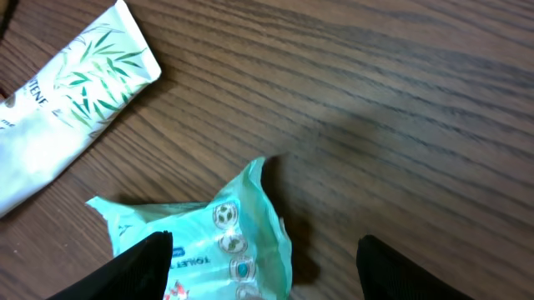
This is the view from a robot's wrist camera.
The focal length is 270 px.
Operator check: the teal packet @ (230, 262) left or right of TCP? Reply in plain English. Measured against the claw, the teal packet @ (230, 262) lies left.
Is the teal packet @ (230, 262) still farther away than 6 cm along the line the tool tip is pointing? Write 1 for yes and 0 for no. 0
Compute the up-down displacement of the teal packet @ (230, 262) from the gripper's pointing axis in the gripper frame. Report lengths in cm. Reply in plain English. The up/down move of the end effector in its own frame that lines it up with the teal packet @ (230, 262) is 3.4 cm down.
